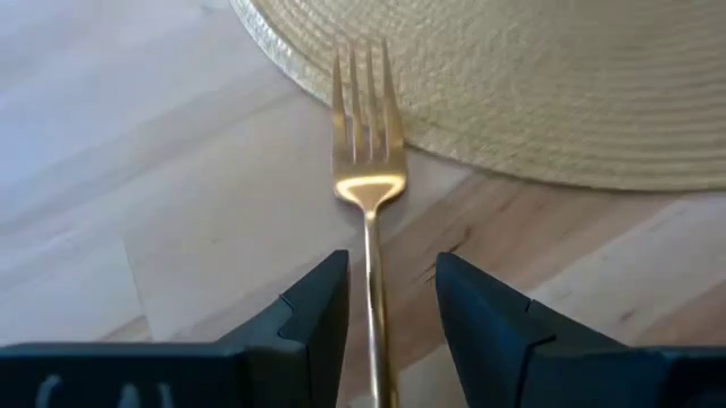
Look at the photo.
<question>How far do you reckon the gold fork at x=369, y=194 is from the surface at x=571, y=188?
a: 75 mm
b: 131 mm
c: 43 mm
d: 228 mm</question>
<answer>a</answer>
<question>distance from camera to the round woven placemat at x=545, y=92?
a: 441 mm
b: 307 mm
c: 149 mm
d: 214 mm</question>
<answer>c</answer>
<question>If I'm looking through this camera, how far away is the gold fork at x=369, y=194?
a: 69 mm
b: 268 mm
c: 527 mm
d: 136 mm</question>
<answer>d</answer>
